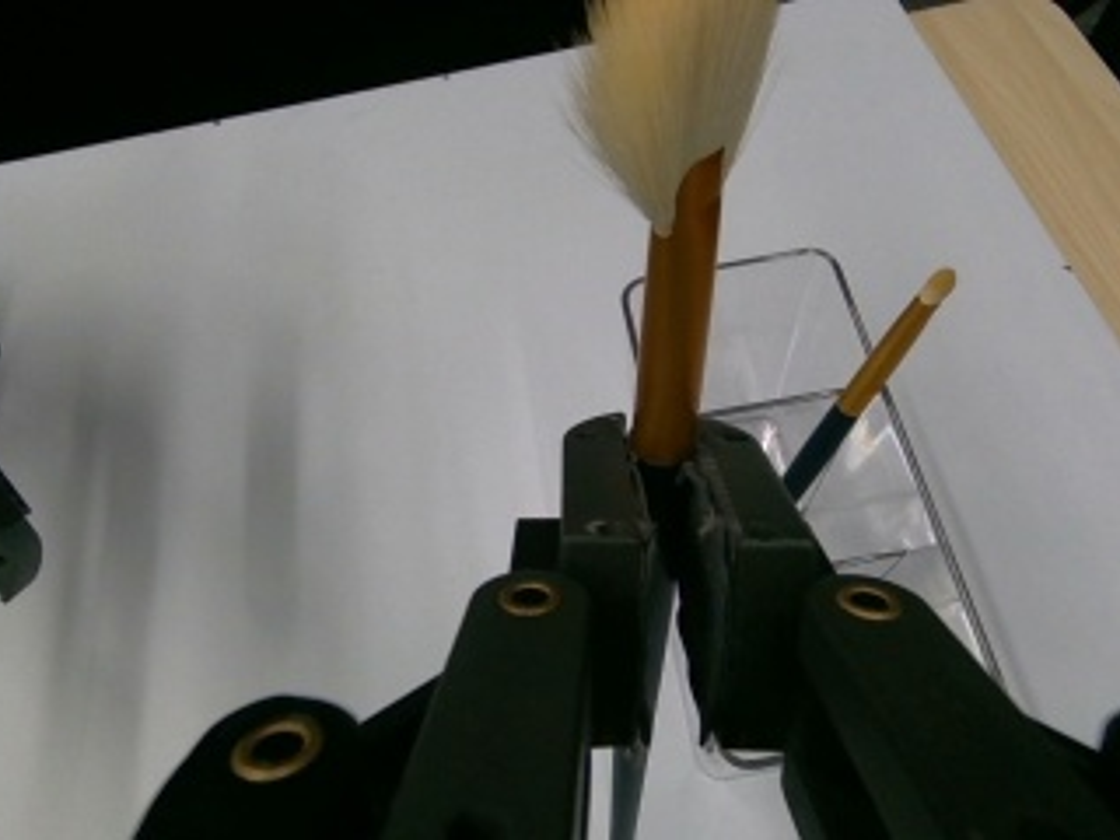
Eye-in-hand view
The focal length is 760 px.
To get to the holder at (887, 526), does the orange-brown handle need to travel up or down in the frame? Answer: down
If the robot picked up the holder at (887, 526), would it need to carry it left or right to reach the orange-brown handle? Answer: left
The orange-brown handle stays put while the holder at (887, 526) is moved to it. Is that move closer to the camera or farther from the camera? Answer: closer
